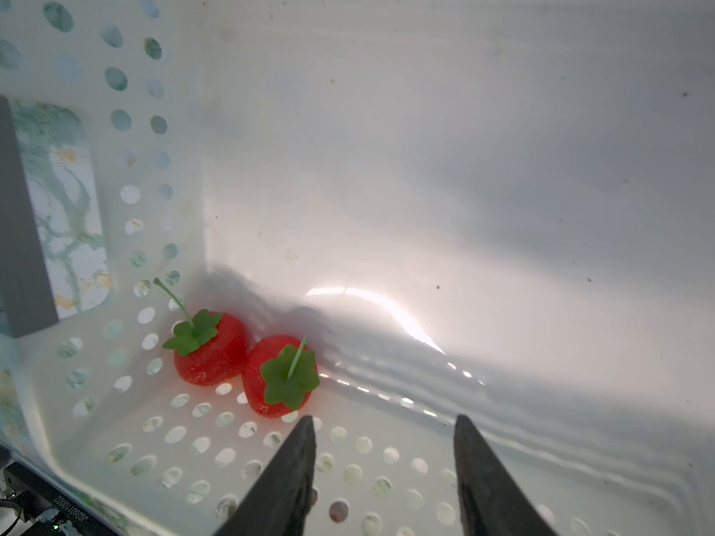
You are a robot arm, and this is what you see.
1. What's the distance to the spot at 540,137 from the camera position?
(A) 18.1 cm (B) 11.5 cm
B
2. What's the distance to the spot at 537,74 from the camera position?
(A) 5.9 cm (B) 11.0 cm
B
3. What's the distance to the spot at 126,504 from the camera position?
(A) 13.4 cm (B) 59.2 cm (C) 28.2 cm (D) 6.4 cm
A
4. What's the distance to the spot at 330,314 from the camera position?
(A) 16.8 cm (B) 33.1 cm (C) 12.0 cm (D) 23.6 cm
A
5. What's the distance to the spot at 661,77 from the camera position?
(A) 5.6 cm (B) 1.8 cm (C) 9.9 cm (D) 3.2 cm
C
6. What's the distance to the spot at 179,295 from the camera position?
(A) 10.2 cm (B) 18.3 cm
B
